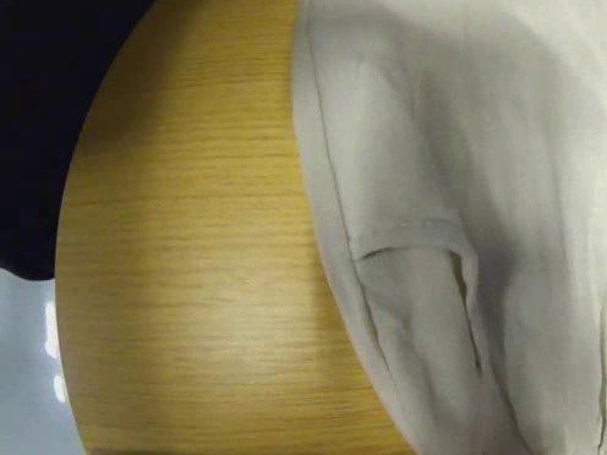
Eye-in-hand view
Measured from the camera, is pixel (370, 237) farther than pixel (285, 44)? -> No
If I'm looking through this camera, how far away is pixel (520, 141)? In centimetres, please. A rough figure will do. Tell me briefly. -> The camera is separated from pixel (520, 141) by 13 cm.
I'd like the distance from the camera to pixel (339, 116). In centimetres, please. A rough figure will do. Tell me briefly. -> The camera sees pixel (339, 116) at a depth of 13 cm.
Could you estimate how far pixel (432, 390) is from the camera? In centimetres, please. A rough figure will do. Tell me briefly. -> Seen from the camera, pixel (432, 390) lies at a depth of 11 cm.
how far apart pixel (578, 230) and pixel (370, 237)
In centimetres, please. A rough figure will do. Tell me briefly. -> A string stretched from pixel (578, 230) to pixel (370, 237) would measure 8 cm.
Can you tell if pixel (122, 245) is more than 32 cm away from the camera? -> No
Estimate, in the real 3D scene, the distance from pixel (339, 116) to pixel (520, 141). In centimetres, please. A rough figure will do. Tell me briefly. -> The direct distance between pixel (339, 116) and pixel (520, 141) works out to 7 cm.
